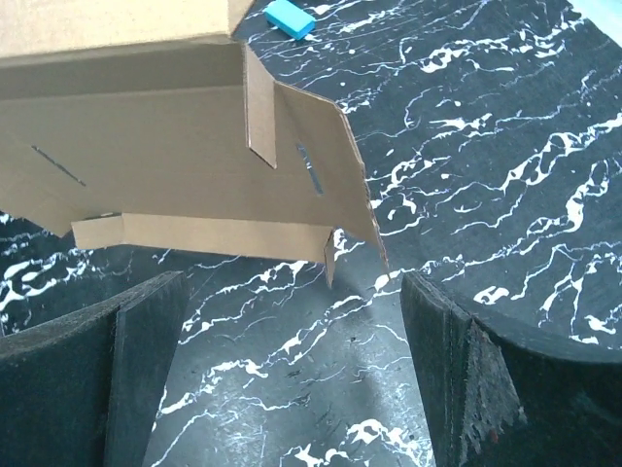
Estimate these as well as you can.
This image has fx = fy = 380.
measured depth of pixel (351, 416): 30.7 cm
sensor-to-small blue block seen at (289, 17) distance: 45.1 cm
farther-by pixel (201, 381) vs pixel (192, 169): 8.6 cm
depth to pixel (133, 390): 10.5 cm
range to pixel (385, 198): 37.3 cm
